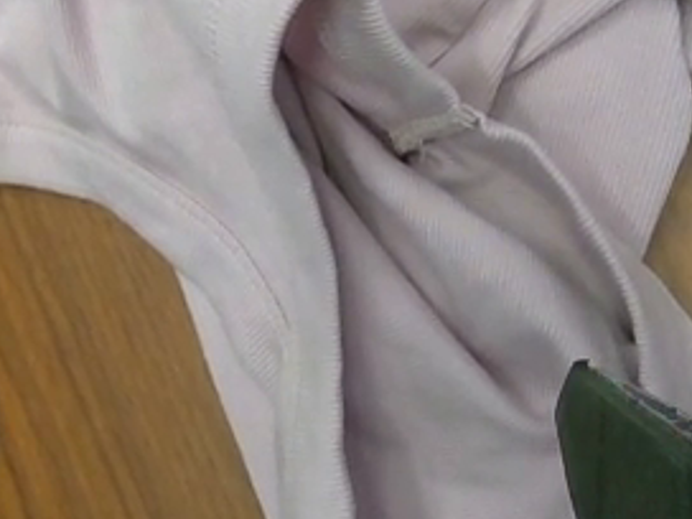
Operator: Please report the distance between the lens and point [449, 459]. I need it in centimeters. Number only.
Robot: 26.8
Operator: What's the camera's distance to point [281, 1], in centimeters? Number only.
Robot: 20.6
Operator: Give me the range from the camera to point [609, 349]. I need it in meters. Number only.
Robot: 0.243
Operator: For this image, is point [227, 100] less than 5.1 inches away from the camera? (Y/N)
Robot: N
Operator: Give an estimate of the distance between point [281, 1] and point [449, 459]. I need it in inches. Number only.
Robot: 5.1
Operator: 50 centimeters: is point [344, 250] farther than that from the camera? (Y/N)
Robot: N
